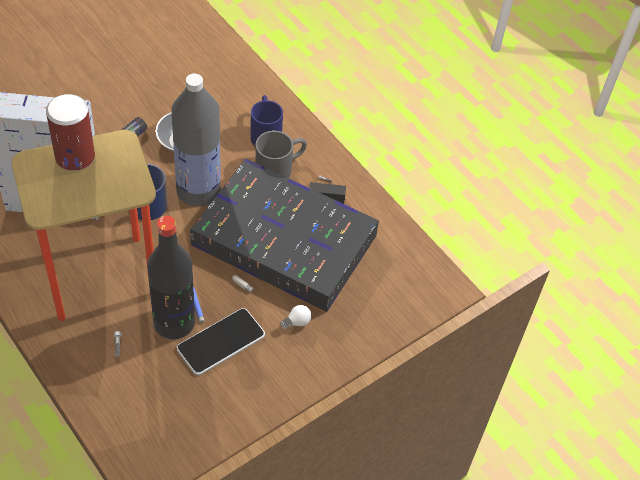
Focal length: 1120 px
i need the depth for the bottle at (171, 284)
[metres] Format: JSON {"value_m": 1.88}
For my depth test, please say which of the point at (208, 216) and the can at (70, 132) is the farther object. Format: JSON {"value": "point at (208, 216)"}
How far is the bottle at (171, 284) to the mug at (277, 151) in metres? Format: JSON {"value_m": 0.50}
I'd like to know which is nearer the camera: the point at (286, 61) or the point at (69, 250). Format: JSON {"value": "point at (69, 250)"}
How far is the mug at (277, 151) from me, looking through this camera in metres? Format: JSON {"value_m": 2.28}
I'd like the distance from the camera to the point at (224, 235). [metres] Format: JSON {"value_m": 2.11}
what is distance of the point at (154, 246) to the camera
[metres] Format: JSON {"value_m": 2.15}
